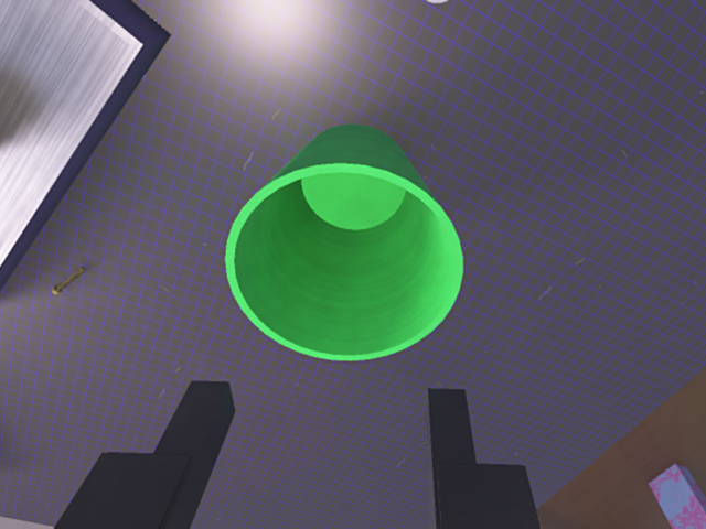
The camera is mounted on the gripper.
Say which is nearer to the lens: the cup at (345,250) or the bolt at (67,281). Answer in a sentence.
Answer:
The closer one is the cup.
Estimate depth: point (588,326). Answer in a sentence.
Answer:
I'd say 12 inches.
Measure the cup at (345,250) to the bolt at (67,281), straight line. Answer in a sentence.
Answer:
It comes to 7 inches.
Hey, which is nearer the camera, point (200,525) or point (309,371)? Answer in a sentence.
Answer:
Point (309,371) is the nearer one.
